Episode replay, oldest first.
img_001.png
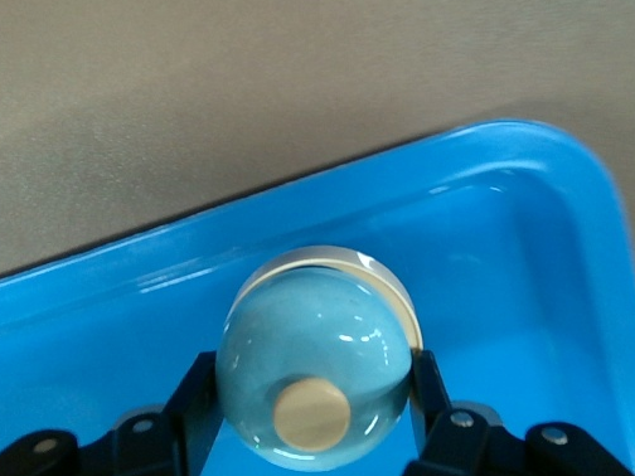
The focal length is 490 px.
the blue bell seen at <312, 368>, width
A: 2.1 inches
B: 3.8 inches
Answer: A
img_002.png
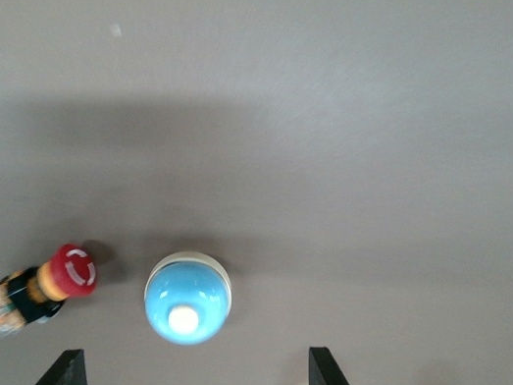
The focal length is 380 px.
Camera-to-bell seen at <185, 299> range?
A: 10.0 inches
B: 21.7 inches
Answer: A
